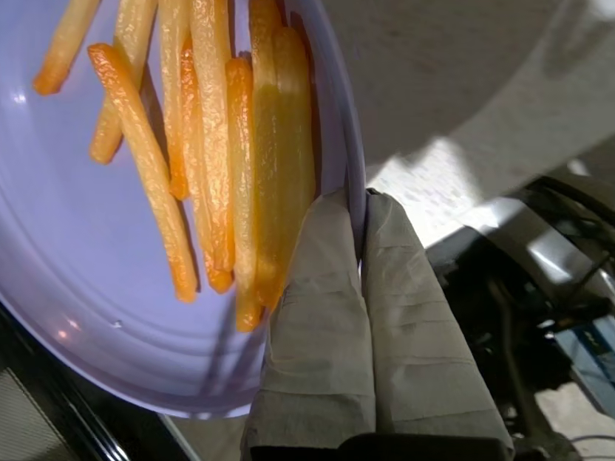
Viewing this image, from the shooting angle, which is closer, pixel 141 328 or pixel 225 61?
pixel 225 61

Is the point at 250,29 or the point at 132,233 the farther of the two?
the point at 132,233

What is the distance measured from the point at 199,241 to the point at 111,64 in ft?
0.207

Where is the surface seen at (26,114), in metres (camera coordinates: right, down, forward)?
(-0.109, -0.045, 0.186)

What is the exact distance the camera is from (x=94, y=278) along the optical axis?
19.4 cm

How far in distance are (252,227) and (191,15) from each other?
63 millimetres

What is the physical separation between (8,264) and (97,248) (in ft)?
0.121

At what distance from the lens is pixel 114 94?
154 millimetres

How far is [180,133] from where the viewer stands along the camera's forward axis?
0.149 metres

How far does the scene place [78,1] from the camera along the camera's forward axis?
15.8cm

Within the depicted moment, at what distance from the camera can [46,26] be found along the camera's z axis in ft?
0.560

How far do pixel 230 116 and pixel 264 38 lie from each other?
0.023 metres

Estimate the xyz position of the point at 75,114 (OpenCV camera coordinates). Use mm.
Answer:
(-88, -44, 181)

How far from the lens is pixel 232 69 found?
134 millimetres

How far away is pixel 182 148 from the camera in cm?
15.1

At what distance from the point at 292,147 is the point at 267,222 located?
22 millimetres

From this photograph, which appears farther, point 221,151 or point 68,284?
point 68,284

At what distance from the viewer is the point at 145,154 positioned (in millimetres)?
157

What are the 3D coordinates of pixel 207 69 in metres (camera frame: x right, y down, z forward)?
(-0.029, -0.046, 0.137)

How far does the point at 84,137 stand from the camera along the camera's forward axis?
7.20 inches

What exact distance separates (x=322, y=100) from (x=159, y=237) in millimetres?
90
